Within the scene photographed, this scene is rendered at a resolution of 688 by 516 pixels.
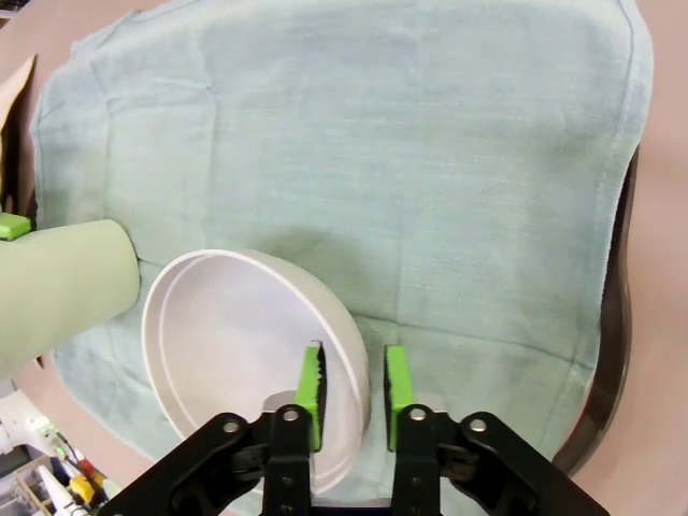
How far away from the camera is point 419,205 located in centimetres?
15.9

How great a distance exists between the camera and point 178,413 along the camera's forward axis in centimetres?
18.8

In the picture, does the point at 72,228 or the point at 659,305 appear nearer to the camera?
the point at 659,305

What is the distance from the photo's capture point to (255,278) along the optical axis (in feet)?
0.593

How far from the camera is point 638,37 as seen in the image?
9.6cm

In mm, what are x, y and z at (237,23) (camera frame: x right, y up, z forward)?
(-53, 115, 154)

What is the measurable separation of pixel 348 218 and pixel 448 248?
4.6 cm

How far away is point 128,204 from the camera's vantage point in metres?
0.229

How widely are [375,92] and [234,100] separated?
0.077 m

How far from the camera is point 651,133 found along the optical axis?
118 millimetres

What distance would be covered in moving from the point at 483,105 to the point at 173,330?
0.180 metres

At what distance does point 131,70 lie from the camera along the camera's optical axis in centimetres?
19.5

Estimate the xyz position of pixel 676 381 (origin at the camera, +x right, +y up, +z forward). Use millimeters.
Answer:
(151, -53, 128)

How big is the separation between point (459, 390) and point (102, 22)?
1.194 feet

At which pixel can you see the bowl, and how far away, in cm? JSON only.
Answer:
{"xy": [242, 344], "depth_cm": 19.4}

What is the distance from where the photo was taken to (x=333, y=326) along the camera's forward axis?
13.8cm

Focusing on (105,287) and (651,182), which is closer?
(651,182)
